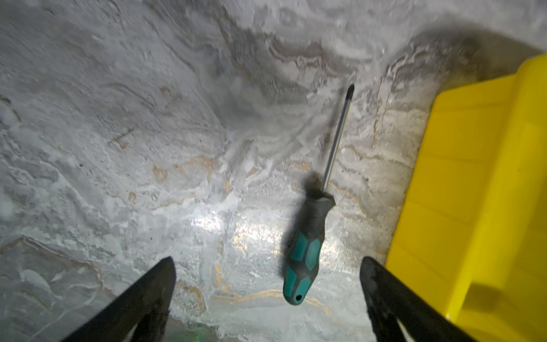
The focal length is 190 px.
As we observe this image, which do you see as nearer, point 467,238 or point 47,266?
point 467,238

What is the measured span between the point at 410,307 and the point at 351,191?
0.146m

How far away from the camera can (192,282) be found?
201mm

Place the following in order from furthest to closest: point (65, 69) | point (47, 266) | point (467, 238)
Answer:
point (47, 266)
point (65, 69)
point (467, 238)

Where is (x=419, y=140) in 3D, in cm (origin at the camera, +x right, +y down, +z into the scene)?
(15.7, -2.3, 20.1)

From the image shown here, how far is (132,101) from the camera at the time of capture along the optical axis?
172 mm

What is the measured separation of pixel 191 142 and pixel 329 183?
14.2cm

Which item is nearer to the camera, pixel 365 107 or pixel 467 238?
pixel 467 238

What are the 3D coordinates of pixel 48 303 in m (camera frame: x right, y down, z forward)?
(-0.221, 0.130, 0.190)

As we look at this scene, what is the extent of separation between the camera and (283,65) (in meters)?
0.179

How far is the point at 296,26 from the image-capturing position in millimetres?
176

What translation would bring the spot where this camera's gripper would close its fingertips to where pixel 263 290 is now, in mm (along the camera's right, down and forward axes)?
(-8, 78, 115)

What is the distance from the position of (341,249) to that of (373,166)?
3.61 inches

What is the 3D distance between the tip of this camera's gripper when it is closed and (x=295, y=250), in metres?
0.094

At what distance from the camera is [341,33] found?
0.589 feet

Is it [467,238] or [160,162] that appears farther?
[160,162]

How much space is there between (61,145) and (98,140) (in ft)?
0.105

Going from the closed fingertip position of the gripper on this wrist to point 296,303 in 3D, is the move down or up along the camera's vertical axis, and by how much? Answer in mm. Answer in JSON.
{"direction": "down", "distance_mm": 73}

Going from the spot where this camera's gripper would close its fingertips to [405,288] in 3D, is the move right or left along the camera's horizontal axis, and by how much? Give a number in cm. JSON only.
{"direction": "right", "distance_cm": 5.1}

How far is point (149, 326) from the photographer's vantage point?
3.13 inches

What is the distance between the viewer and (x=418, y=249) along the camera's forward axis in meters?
0.178

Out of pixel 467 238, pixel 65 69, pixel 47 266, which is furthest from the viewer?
pixel 47 266

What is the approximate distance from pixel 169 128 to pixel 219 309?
0.185 m

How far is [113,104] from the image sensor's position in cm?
17.1

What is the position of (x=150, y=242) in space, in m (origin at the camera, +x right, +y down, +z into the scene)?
(-0.120, 0.074, 0.191)

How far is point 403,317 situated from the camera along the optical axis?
67mm

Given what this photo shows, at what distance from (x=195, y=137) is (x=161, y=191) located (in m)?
0.060
